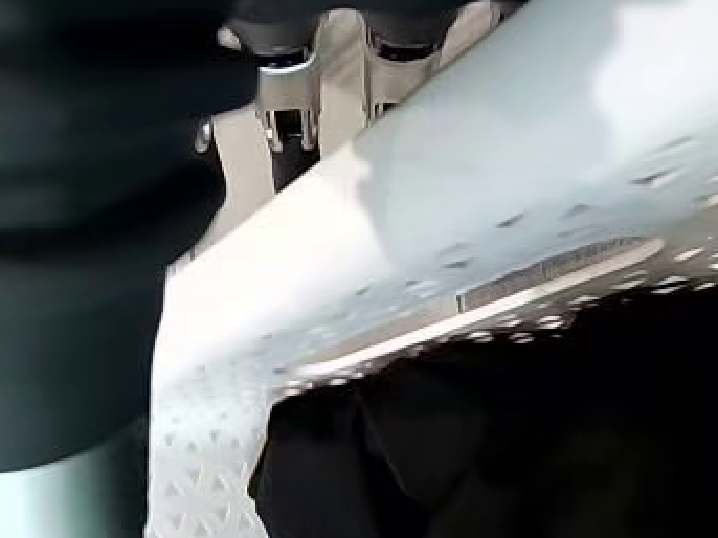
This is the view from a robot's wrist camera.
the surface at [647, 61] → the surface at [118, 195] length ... 2.3 inches.
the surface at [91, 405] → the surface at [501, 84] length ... 2.4 inches.
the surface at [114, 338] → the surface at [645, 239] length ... 3.9 inches.
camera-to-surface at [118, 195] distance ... 2.2 inches.
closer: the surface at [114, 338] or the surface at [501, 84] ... The surface at [114, 338].
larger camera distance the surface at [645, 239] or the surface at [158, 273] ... The surface at [645, 239].
